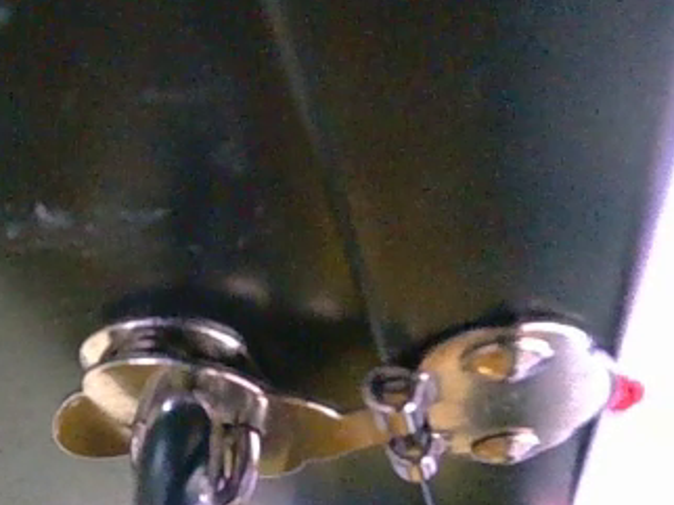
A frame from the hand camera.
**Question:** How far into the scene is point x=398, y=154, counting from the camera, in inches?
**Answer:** Roughly 1.9 inches.

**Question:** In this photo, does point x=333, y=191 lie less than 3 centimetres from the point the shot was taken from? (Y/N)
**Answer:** N.

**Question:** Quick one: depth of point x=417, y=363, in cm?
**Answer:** Roughly 6.6 centimetres.

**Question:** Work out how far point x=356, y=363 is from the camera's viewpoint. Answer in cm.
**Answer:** Roughly 6.6 centimetres.

